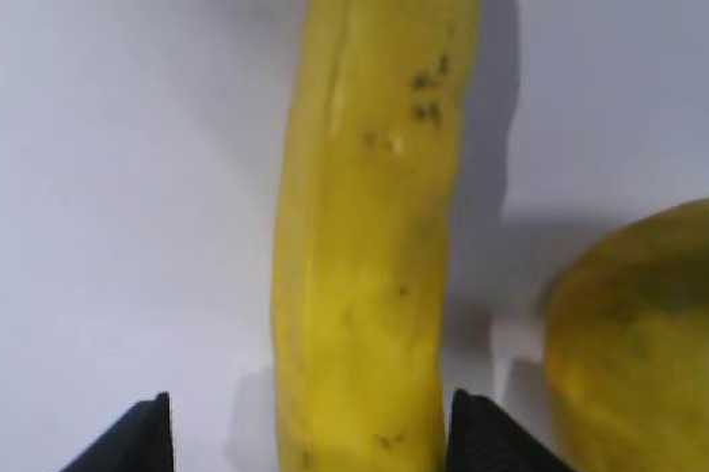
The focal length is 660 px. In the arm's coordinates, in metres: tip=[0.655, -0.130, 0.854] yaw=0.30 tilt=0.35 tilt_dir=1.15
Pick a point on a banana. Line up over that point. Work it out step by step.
Banana: pixel (372, 155)
Going straight down, the gripper lands at: (306, 436)
Error right in the picture ~ 0.014 m
Error up in the picture ~ 0.051 m
Picture right, in the arm's axes = (cos(yaw), sin(yaw)) = (cos(0.30), sin(0.30)) = (0.955, 0.296)
Picture up, in the arm's axes = (-sin(yaw), cos(yaw)) = (-0.296, 0.955)
Move = error right * picture right + error up * picture up = 0.014 * (0.955, 0.296) + 0.051 * (-0.296, 0.955) = (-0.002, 0.053) m
New position = tip + move = (0.655, -0.130) + (-0.002, 0.053) = (0.653, -0.077) m
Distance to move = sqrt((-0.002)**2 + 0.053**2) = 0.053 m
Already lined up (within 0.02 m)? 0.053 >= 0.02, so no
